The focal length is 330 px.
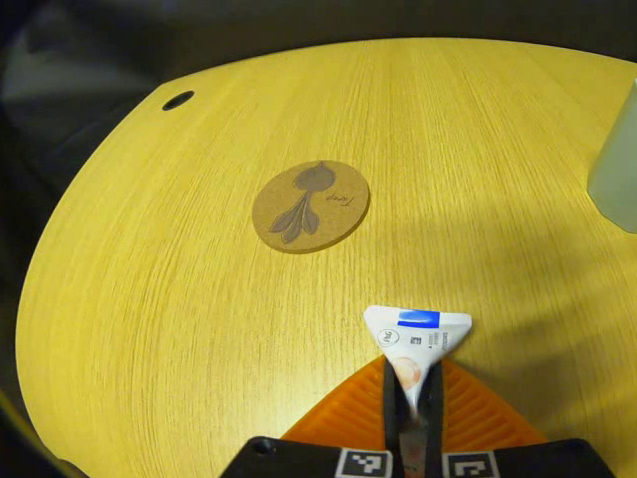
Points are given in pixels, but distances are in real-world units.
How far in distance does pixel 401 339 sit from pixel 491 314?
0.168 ft

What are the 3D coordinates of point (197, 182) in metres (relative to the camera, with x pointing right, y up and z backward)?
(-0.109, 0.053, -0.264)

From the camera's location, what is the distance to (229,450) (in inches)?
5.25

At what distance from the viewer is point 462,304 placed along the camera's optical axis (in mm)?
148

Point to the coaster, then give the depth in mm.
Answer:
(310,206), 211 mm

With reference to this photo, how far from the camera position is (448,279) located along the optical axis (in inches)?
6.26

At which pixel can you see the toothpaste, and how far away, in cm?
[416, 336], 13.3 cm

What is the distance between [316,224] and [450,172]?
3.96 inches

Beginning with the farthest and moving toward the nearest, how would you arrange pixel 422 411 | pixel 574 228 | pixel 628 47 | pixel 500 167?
1. pixel 628 47
2. pixel 500 167
3. pixel 574 228
4. pixel 422 411

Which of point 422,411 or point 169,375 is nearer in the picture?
point 422,411

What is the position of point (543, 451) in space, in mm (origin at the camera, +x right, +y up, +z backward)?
(52, -66, -51)

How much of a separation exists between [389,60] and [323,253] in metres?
0.312

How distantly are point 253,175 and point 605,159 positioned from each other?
258 mm

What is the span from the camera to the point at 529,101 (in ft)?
0.781

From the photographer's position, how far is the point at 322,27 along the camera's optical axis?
0.404 meters

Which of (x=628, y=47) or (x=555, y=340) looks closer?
(x=555, y=340)

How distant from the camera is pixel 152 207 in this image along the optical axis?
26.2cm

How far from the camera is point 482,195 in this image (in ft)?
0.608

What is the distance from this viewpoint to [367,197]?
0.203 meters
